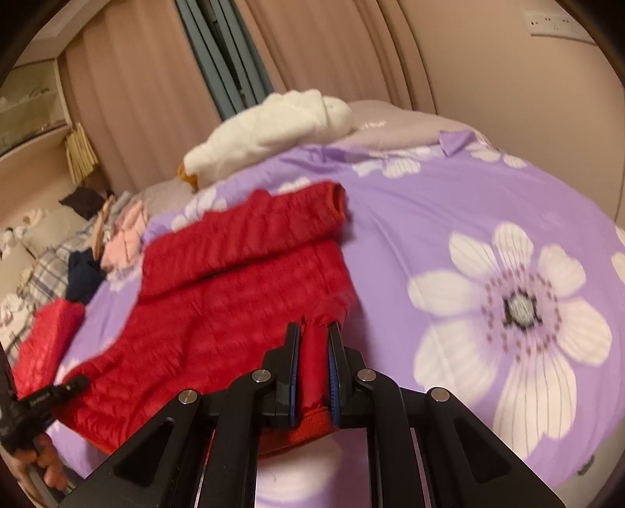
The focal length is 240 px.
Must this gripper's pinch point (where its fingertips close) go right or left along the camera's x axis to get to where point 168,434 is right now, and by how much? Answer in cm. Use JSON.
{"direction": "left", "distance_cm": 4.4}

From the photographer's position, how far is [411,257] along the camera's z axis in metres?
0.268

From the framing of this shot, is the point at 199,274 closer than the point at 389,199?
Yes

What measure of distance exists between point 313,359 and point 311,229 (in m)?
0.241

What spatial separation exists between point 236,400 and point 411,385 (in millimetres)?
149

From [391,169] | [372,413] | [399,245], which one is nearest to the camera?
[372,413]

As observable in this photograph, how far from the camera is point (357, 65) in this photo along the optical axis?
98.7cm

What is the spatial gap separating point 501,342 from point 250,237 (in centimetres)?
32.9

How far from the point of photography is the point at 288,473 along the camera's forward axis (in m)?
0.138

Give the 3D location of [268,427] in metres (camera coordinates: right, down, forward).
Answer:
(-0.014, 0.051, 0.065)

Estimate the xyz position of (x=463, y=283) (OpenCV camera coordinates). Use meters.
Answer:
(0.157, 0.015, 0.214)

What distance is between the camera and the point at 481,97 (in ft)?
2.366

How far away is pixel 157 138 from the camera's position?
1.161 metres

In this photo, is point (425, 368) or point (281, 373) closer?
point (281, 373)

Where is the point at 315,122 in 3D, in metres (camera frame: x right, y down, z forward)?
(0.011, -0.396, 0.569)

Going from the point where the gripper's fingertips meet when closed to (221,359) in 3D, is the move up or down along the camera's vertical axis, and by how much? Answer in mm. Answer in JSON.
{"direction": "down", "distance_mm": 54}

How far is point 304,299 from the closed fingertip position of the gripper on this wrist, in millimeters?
125

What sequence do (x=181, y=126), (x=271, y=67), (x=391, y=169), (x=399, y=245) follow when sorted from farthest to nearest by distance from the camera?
(x=181, y=126) > (x=271, y=67) > (x=391, y=169) > (x=399, y=245)

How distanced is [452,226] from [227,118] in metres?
1.374

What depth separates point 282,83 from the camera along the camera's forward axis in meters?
1.042

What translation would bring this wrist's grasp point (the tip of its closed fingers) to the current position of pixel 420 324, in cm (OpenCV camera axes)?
(9.8, 1.4, 7.0)

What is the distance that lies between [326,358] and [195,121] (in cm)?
157.5

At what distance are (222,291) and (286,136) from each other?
488mm

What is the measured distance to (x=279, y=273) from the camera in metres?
0.295

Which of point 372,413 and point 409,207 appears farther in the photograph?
point 409,207

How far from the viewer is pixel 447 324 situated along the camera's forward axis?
18.8cm

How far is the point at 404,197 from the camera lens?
37.6 centimetres
